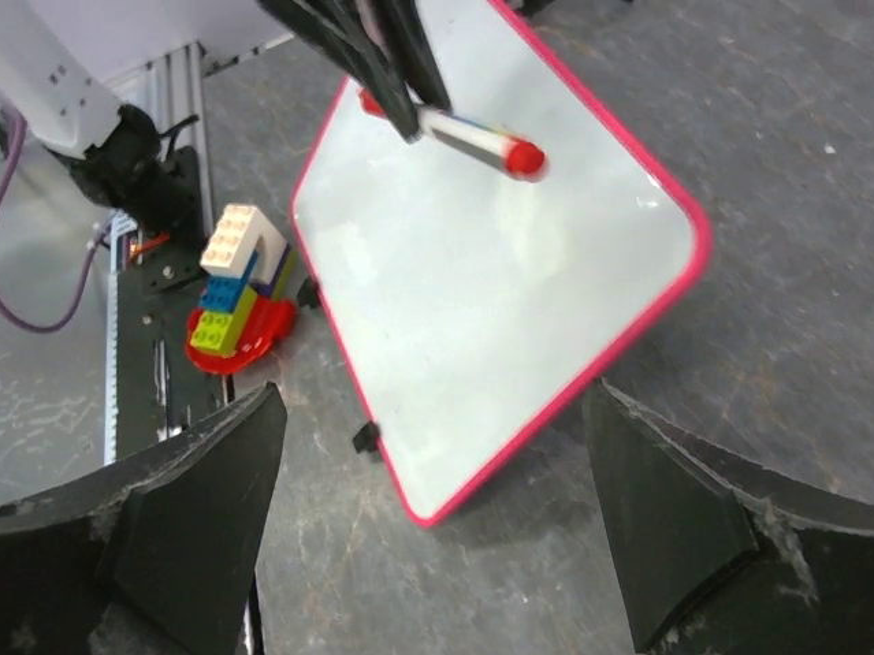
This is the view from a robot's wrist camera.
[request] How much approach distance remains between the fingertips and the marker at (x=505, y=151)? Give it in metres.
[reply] 0.058 m
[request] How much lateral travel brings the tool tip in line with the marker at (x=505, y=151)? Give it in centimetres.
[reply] right by 1.9 cm
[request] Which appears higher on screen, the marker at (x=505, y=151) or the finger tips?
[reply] the marker at (x=505, y=151)
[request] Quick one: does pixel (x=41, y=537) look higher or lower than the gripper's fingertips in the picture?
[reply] lower
